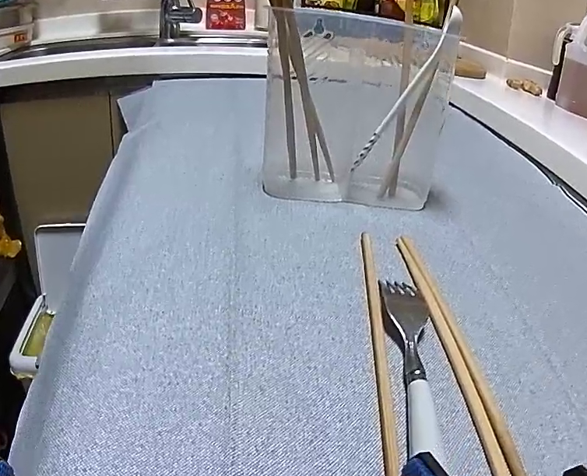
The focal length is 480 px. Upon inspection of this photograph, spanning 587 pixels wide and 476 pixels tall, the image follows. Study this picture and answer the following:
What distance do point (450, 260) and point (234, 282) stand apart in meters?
0.16

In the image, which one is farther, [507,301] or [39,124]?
[39,124]

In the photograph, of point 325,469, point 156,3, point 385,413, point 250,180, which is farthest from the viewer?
point 156,3

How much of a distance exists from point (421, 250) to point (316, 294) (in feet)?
0.35

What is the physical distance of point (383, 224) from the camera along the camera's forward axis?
37.4 cm

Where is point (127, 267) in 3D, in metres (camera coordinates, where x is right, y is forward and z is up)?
(-0.102, 0.282, -0.017)

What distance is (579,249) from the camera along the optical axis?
394mm

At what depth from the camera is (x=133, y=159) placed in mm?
455

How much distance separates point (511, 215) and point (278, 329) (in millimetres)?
294

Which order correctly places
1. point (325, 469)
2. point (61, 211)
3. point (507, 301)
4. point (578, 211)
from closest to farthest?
point (325, 469), point (507, 301), point (578, 211), point (61, 211)

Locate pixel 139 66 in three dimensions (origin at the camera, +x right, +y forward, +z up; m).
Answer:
(-0.251, 0.763, 0.306)

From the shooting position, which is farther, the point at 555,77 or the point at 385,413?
the point at 555,77

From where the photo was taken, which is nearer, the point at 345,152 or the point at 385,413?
the point at 385,413

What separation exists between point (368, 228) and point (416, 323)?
118 mm

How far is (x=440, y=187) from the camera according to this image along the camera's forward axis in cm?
46.0

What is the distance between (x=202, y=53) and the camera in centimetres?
77.7

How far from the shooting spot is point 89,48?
1.04 meters

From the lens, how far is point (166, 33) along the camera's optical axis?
44.49 inches

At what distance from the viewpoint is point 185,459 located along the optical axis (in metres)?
0.17

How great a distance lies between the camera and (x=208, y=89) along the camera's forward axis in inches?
28.63

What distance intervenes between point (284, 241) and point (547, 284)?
0.672ft

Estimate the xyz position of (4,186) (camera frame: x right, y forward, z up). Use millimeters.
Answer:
(-540, 790, 119)

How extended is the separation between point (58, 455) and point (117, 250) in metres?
0.16
